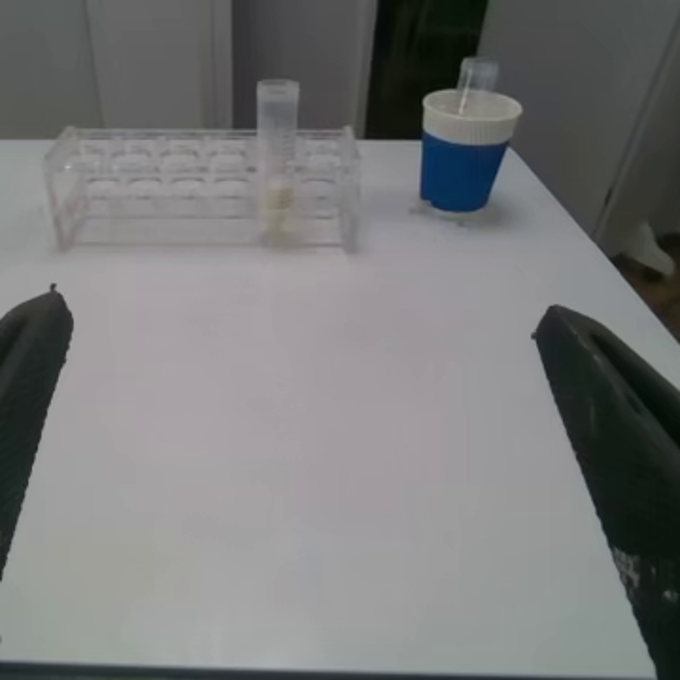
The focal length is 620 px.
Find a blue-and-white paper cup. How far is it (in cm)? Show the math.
Pixel: (469, 125)
Endpoints: (467, 213), (472, 92)
Size in pixels = sqrt((472 - 467)^2 + (213 - 92)^2) = 121 px
Actual size: about 9.8 cm
Distance = focal length * actual size / size in pixels = 620 * 9.8 / 121 = 50.2 cm
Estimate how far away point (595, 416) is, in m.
0.099
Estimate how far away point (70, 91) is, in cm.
134.2
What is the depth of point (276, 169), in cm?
46.9
